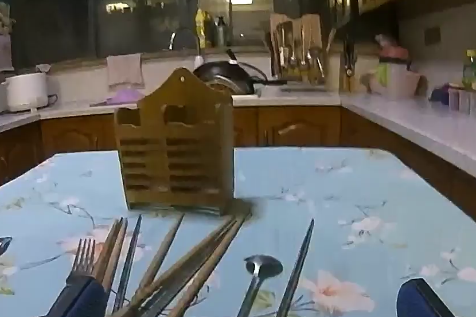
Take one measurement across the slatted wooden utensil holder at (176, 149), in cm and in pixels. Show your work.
True size ≈ 18.7 cm
Opposite edges: (174, 71), (174, 206)
Apparent size = 206 − 71 = 135 px
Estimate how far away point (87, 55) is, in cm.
209.4
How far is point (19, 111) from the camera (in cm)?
167.1
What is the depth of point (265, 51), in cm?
186.3
